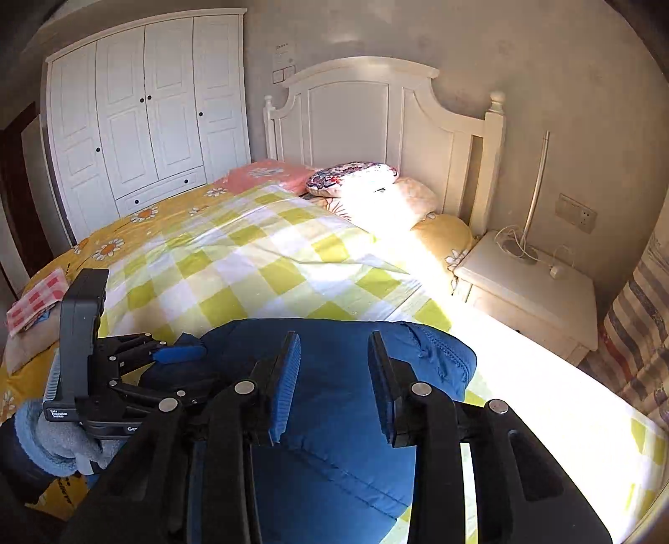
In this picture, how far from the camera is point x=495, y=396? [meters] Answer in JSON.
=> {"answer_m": 0.247}
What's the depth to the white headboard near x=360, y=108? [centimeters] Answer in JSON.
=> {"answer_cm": 103.9}
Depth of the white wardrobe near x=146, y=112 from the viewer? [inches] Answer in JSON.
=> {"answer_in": 47.2}
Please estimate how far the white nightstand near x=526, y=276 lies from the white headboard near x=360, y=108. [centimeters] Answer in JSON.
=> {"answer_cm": 101.6}
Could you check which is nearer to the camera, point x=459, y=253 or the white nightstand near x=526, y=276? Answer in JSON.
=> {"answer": "white nightstand near x=526, y=276"}
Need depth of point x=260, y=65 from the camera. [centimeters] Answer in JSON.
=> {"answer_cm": 140.0}
